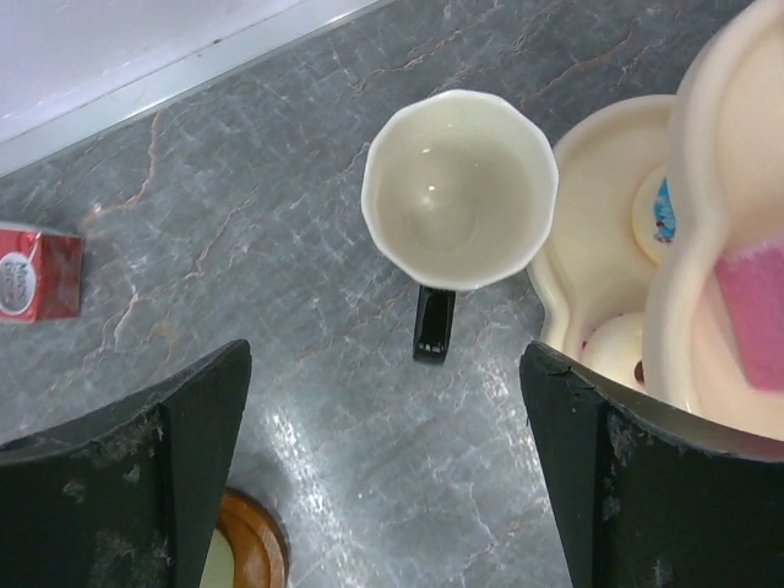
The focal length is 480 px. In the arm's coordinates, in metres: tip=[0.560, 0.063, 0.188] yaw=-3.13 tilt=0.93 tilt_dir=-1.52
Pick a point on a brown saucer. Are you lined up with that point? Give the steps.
Brown saucer: pixel (254, 535)
Going straight down, the gripper lands at: (398, 332)
Offset right in the picture ≈ -0.096 m
Offset up in the picture ≈ -0.133 m
Picture right, in the arm's axes = (cos(yaw), sin(yaw)) = (cos(-3.13), sin(-3.13)) = (-1.000, -0.012)
Picture up, in the arm's axes = (-sin(yaw), cos(yaw)) = (0.012, -1.000)
Move = offset right × picture right + offset up × picture up = -0.096 × (-1.000, -0.012) + (-0.133) × (0.012, -1.000) = (0.094, 0.134) m
New position = tip + move = (0.560, 0.063) + (0.094, 0.134) = (0.654, 0.197) m
Distance to move = √(0.094² + 0.134²) = 0.164 m
Lined up (within 0.02 m)? 0.164 ≥ 0.02, so no
